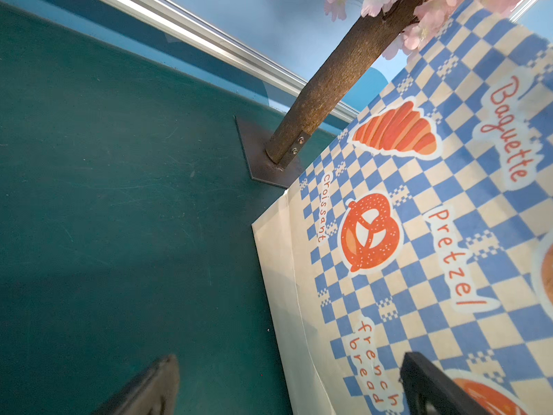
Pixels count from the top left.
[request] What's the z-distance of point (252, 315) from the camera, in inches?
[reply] 9.5 in
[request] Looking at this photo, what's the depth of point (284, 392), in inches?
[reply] 8.5 in
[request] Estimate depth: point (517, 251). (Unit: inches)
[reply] 3.9 in
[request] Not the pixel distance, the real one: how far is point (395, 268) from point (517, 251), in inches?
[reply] 2.3 in
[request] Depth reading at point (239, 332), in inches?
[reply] 8.9 in
